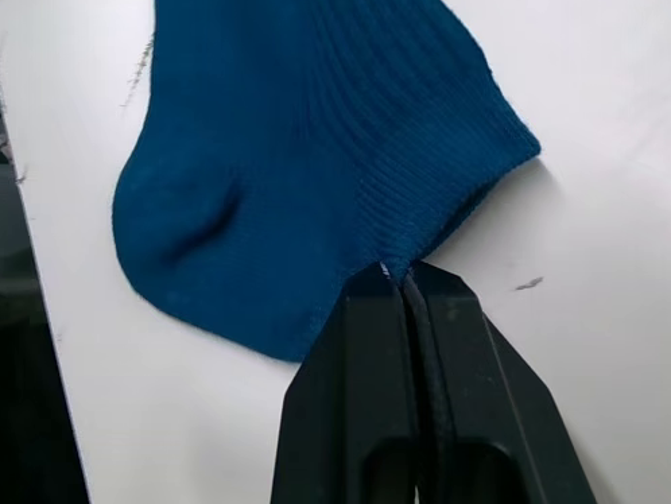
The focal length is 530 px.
Prompt: Which has the larger distance to the camera, the spot at pixel 518,466 or the spot at pixel 643,240? Reply in plain English.
Response: the spot at pixel 643,240

Prompt: Less than 4 cm between the lens and the spot at pixel 402,33? (yes/no)
Response: No

Prompt: Relative to the camera, is the spot at pixel 346,392 farther off than the spot at pixel 92,208? (yes/no)
Response: No

